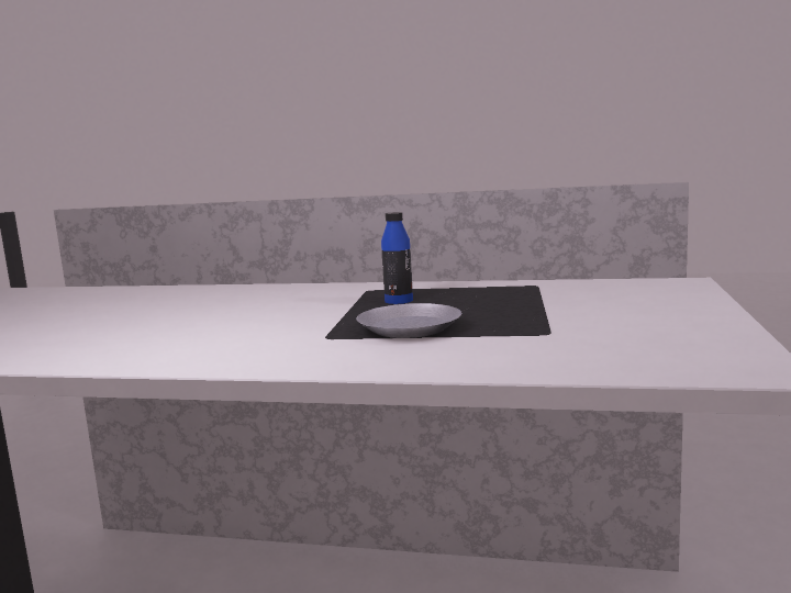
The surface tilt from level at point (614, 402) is 90 degrees.
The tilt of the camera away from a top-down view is 78 degrees.
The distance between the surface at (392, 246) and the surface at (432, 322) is 19.6 centimetres.
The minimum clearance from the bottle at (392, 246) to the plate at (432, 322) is 9.7 centimetres.
